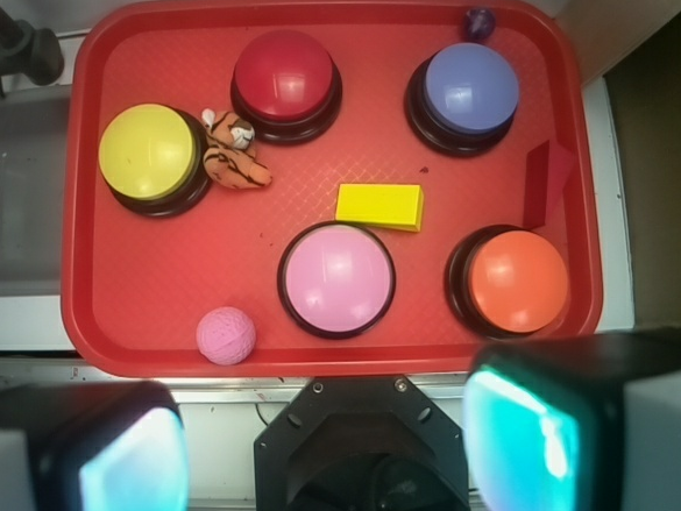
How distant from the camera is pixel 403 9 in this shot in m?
0.339

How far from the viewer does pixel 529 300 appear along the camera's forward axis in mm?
276

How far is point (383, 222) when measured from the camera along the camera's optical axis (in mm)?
313

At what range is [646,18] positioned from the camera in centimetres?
25.6

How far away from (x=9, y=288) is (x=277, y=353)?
263 mm

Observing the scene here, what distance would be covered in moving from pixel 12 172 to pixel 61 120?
7.0 centimetres

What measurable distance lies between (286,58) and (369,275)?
187 millimetres

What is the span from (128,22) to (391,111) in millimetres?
261

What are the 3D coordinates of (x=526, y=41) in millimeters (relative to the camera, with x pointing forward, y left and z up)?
(349, -173, 198)

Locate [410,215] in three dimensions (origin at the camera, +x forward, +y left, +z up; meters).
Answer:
(0.307, -0.055, 0.031)

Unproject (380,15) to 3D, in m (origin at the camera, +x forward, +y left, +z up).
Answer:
(0.345, -0.036, 0.218)

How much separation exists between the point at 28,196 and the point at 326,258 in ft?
0.976

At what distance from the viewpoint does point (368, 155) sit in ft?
1.102

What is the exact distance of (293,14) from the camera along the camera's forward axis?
34.4 cm

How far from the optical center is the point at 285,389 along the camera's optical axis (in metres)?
0.322

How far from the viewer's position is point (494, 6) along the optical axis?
0.336 metres

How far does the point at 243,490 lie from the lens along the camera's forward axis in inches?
12.27

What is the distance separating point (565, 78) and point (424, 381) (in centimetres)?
28.9
